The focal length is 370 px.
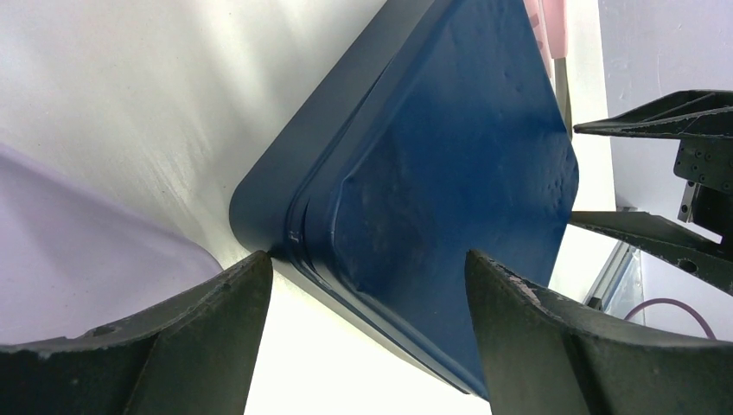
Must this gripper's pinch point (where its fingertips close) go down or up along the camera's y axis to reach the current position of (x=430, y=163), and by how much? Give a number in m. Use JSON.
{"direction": "up", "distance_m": 0.037}

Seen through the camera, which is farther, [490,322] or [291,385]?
[291,385]

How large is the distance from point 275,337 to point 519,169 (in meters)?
0.16

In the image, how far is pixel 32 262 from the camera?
0.12 meters

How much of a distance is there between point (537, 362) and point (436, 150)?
0.10 m

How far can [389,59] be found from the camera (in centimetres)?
15.3

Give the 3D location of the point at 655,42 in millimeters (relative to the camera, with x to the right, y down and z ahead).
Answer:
(371, -217, 484)

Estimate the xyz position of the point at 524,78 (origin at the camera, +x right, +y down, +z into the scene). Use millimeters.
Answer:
(85, -73, 207)

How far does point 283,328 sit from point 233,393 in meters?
0.09

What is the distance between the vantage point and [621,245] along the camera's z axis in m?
0.57

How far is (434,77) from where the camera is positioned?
155 mm

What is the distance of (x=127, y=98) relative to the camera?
0.14 meters

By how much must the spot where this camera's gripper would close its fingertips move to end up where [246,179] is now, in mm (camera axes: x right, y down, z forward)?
(-54, -32, 18)

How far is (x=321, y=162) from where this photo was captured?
134 mm

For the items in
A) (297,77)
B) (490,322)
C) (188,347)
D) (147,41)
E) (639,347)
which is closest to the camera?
(639,347)

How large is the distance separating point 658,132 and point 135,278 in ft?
0.94

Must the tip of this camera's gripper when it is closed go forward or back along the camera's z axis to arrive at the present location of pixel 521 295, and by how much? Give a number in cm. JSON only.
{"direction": "back", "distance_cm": 5.5}

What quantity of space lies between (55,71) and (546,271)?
0.874 ft

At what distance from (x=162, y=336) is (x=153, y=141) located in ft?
0.33

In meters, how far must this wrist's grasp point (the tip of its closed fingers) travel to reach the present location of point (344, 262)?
0.02

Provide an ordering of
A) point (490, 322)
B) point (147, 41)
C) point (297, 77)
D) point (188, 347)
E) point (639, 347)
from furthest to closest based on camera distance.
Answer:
point (297, 77) > point (147, 41) > point (490, 322) > point (188, 347) > point (639, 347)

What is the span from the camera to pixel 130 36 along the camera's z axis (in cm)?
13.7

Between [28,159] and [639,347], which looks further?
[28,159]

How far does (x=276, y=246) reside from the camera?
13.8cm

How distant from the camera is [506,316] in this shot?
10.2 cm

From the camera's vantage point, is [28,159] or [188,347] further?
[28,159]

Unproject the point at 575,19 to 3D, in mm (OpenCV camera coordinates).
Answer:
(213, -199, 389)
